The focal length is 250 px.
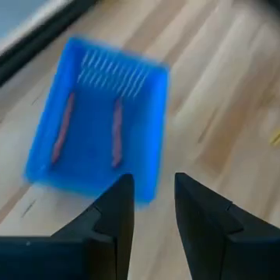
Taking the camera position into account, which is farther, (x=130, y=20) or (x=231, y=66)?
(x=231, y=66)

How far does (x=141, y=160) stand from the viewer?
0.874ft

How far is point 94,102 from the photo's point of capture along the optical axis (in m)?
0.31

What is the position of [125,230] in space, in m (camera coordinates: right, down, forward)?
(-0.004, 0.026, 0.072)

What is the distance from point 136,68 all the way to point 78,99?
0.08 metres

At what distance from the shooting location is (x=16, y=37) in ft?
0.94

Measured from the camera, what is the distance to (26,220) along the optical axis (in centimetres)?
23.8

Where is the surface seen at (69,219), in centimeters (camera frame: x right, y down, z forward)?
(-7.1, 8.1, 25.2)

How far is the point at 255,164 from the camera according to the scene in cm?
35.9

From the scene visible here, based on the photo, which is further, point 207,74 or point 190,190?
point 207,74

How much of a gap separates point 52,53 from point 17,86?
0.206ft

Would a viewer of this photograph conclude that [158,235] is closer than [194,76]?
Yes

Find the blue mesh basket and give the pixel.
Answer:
(96, 120)

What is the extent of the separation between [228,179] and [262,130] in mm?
109

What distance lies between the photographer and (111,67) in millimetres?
284

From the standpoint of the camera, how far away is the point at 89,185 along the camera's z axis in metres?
0.27

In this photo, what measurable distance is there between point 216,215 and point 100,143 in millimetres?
232

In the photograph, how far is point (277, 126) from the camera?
1.315ft
